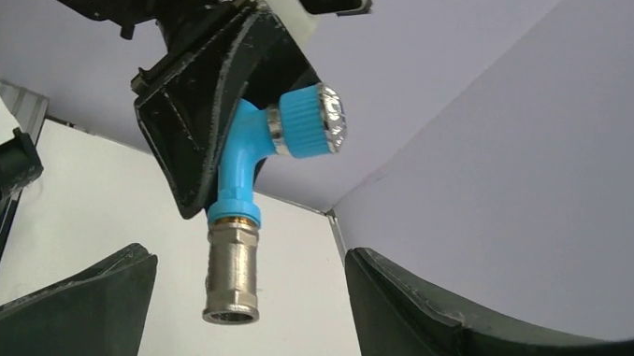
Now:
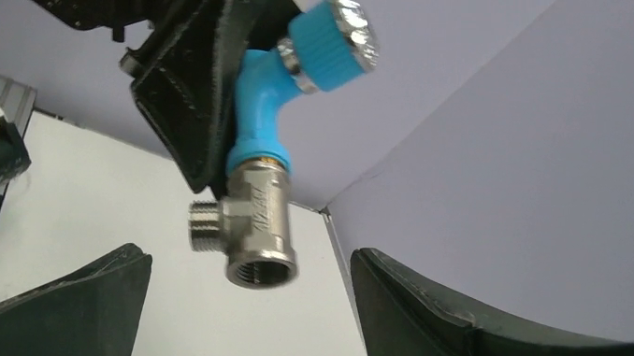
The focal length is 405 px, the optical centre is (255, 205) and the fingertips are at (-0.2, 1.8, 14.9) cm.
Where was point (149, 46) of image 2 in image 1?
[157, 69]
